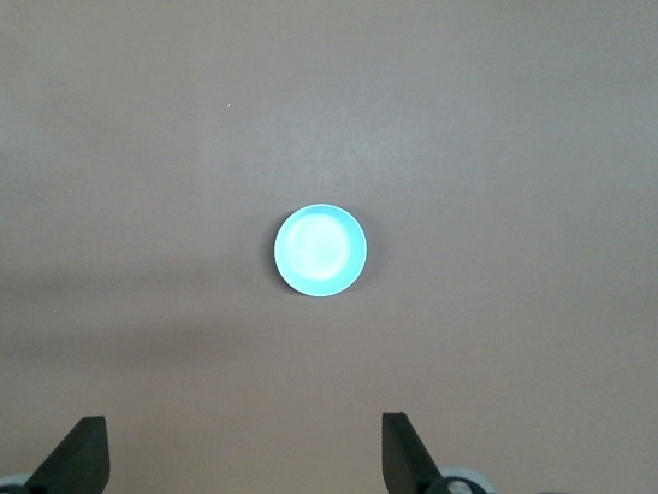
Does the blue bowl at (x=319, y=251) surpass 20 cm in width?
no
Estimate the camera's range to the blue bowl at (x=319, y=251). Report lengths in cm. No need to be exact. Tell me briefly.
Roughly 64 cm from the viewpoint.
